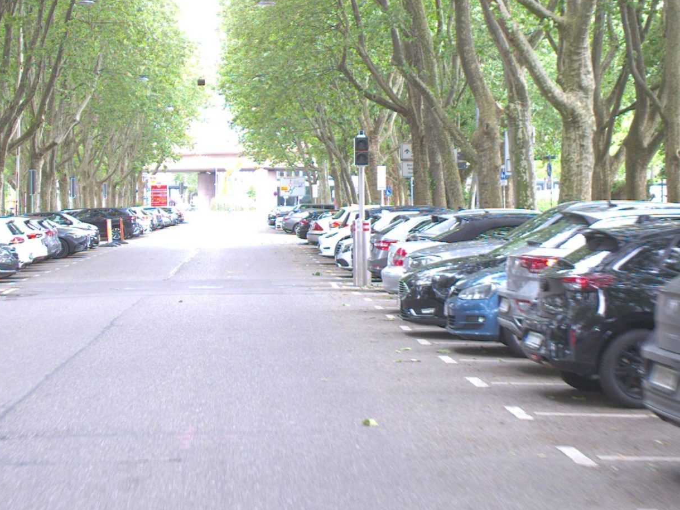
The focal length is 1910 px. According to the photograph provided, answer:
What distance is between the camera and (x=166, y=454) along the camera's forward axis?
1178cm

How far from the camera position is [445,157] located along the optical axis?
77228 millimetres

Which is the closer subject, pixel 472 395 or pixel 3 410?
pixel 3 410

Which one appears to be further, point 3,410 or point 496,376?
point 496,376

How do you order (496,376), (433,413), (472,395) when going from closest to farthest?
(433,413) < (472,395) < (496,376)

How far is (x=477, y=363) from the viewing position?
18.6m

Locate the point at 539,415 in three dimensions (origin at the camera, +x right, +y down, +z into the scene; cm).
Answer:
(145, 117, 1401)

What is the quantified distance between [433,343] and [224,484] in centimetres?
1077

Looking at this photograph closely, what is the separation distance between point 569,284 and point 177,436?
3627mm

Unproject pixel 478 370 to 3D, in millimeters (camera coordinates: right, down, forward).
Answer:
(1287, 1069, 17908)

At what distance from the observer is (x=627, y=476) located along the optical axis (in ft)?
35.8

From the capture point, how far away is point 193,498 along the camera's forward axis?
32.4 feet

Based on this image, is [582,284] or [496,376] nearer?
[582,284]

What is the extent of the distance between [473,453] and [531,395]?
3.82 metres

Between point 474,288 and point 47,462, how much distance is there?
29.7 feet

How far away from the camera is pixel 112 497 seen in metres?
9.91

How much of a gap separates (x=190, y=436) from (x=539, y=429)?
240cm

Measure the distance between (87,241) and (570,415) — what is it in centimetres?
4820

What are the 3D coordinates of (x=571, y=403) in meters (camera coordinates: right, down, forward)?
(1.80, 1.15, 14.98)

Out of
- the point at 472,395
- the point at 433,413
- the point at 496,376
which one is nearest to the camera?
the point at 433,413

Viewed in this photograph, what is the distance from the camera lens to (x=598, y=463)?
1143 cm

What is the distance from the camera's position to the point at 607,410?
14533 millimetres

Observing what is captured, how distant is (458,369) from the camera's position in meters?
18.0
